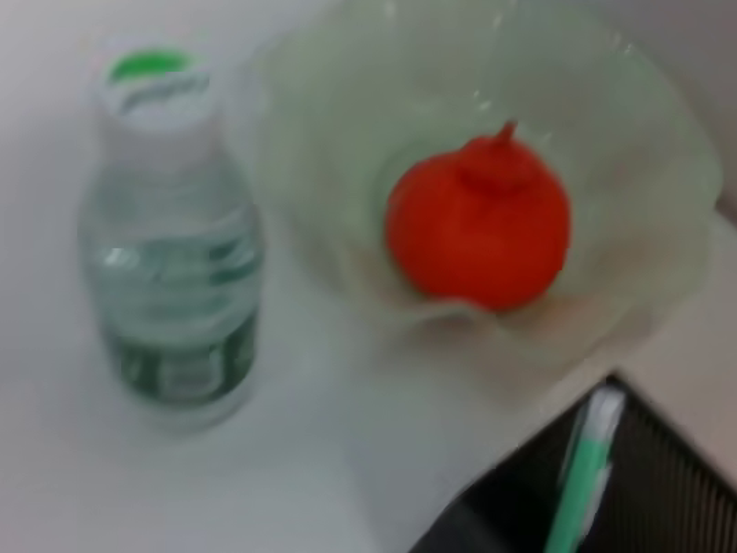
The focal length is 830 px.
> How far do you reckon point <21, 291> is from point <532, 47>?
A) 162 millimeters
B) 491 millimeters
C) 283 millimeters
C)
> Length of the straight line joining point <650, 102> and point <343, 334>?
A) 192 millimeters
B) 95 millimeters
A)
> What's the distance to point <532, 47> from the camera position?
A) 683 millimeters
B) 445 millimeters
B)
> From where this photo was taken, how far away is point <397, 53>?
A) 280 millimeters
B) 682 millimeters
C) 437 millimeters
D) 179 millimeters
C)
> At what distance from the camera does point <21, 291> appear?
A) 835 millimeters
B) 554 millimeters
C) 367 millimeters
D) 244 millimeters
C)
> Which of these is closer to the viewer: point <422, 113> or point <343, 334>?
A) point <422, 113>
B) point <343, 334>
B)
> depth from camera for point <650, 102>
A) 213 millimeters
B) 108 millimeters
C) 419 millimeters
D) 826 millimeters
C)
